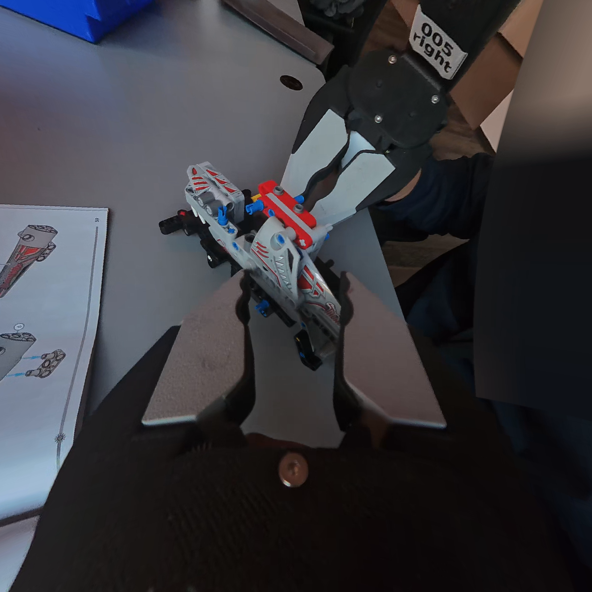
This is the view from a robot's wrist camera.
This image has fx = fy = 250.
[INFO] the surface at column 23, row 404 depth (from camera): 0.129 m
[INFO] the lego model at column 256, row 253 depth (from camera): 0.136 m
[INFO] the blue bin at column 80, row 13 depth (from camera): 0.254 m
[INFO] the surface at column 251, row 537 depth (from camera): 0.041 m
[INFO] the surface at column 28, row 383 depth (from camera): 0.135 m
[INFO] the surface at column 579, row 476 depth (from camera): 0.191 m
